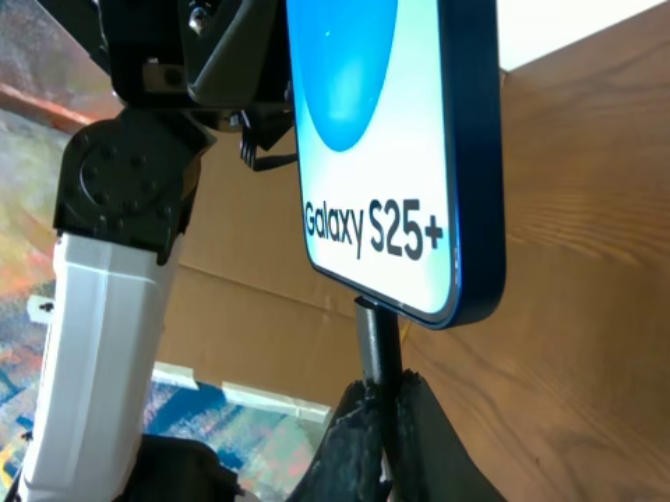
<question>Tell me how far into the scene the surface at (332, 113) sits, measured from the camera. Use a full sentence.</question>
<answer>The range from the camera to the surface at (332, 113) is 9.2 cm.</answer>
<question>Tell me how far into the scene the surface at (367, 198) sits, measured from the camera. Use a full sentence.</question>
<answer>The range from the camera to the surface at (367, 198) is 8.2 cm.</answer>
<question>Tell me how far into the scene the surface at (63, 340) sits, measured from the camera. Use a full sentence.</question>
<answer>The range from the camera to the surface at (63, 340) is 25.5 cm.</answer>
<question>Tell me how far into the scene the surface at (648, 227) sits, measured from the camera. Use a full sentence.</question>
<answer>The range from the camera to the surface at (648, 227) is 46.1 cm.</answer>
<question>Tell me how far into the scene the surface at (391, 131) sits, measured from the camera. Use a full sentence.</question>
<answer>The range from the camera to the surface at (391, 131) is 7.0 cm.</answer>
